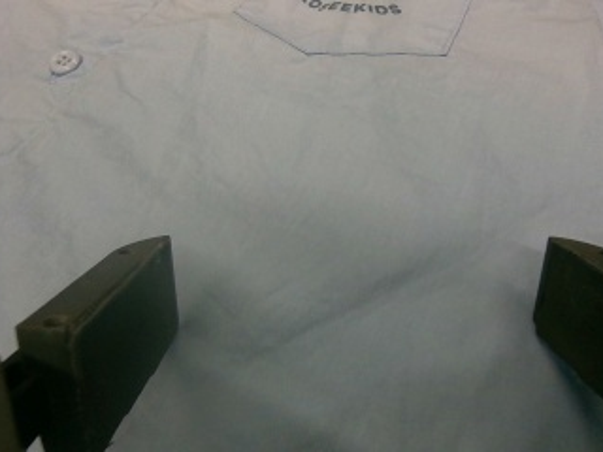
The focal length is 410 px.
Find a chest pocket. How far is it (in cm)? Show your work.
Location: (353, 23)
Edges: (260, 28), (460, 28)
Apparent size = 460 - 260 = 200 px
Real size ~ 7.5 cm
Depth = focal length * real size / apparent size = 410 * 7.5 / 200 = 15.4 cm
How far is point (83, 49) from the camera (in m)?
0.157
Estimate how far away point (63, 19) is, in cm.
16.8
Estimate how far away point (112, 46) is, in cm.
15.7
